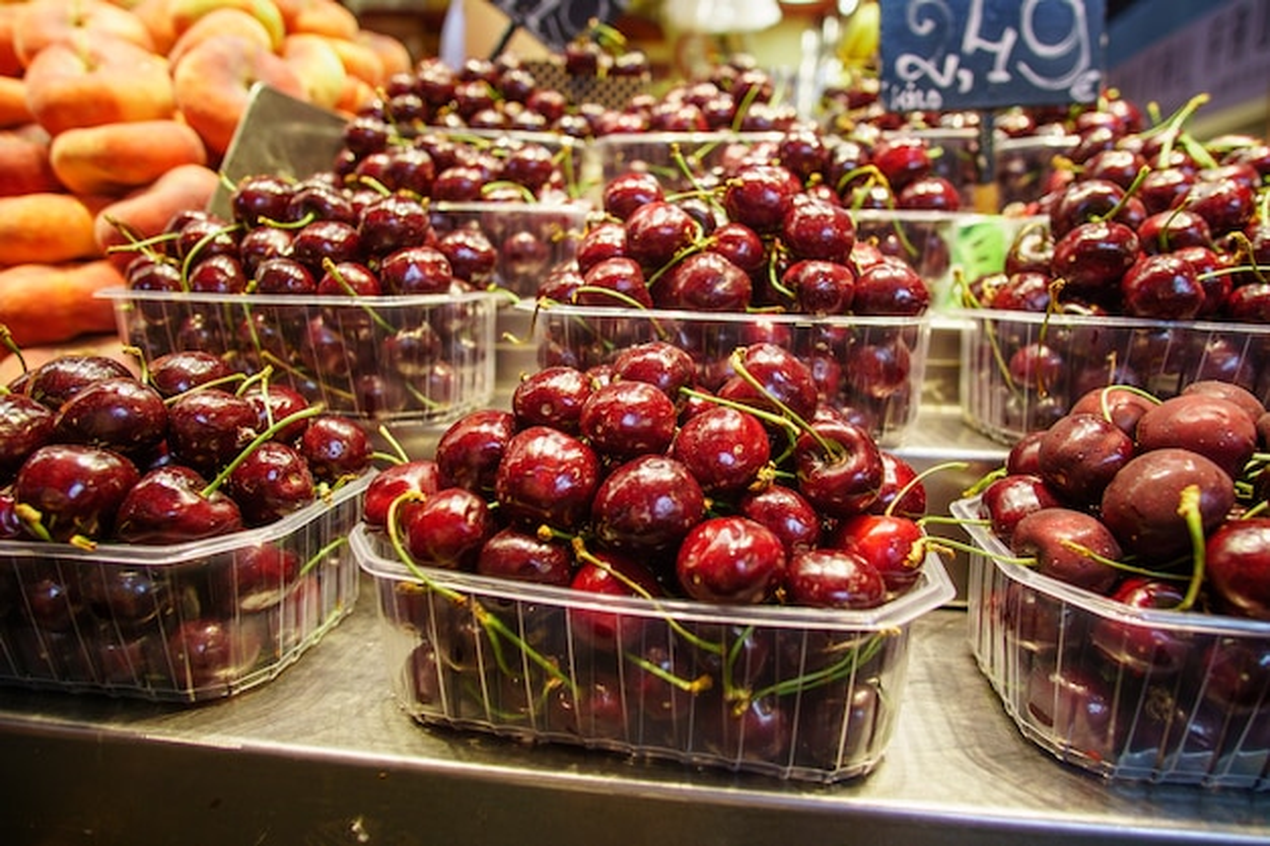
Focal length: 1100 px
Next: overall length of the cherry near (x=175, y=510). Give it in m. Round it. Digits only. Answer: 0.03
the depth at the peach near (x=122, y=155) (m)? Round it. Digits only. Answer: 0.53
How long do you think the cherry stem near (x=467, y=601) is (m)? Round it. Digits only. Answer: 0.07
How much does the plastic container rim near (x=678, y=609) measure along its longest side (m)? Round it. Digits only. Answer: 0.15
How far does the peach near (x=122, y=155) extend at its longest (m)? Round it. Digits only. Answer: 0.07
